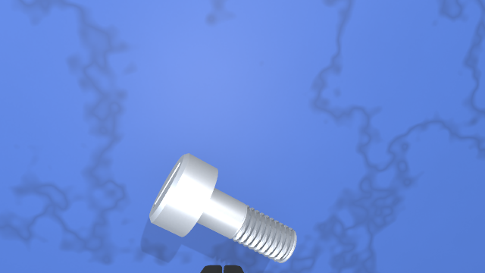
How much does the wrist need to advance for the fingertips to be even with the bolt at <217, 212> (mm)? 22 mm
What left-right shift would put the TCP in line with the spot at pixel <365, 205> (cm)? Right 6.7 cm
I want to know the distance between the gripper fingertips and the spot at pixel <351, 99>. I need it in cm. 9.2 cm
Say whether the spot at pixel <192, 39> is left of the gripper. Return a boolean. True
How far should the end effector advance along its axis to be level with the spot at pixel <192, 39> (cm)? 5.3 cm
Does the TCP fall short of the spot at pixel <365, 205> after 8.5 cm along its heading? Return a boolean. False
